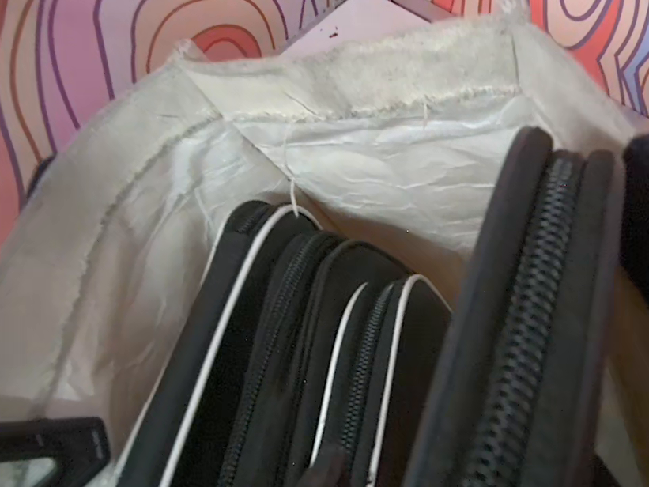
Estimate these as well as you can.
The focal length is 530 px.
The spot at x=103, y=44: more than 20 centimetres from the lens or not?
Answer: Yes.
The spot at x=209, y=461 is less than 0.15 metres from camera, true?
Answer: No.
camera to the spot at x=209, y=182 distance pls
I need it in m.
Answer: Around 0.255 metres.
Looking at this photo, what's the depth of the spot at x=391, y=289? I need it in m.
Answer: Around 0.228 metres.
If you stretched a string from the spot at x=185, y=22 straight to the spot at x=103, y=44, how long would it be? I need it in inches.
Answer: Around 2.9 inches.
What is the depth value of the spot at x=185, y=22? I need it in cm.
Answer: Around 52.7 centimetres.
